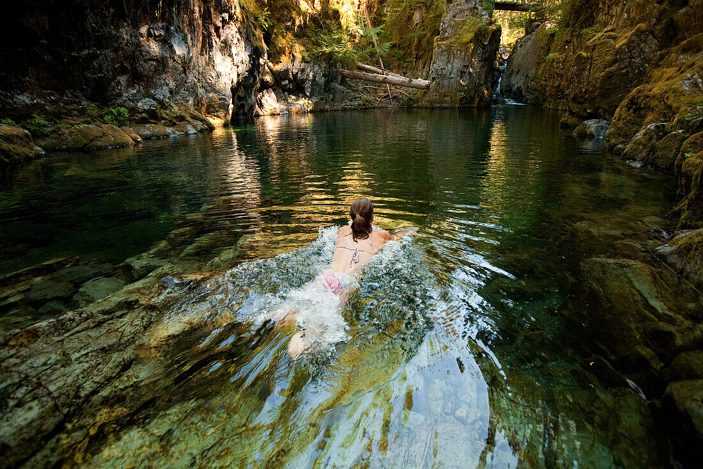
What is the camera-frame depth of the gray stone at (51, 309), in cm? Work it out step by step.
Opposite edges: (37, 312), (65, 304)
Physical span across the view ~ 29.5 cm
Apparent span = sqrt((65 - 37)**2 + (312 - 304)**2) = 29 px
Focal length ~ 310 px
Distance = focal length * physical span / apparent span = 310 * 29.5 / 29 = 315.3 cm
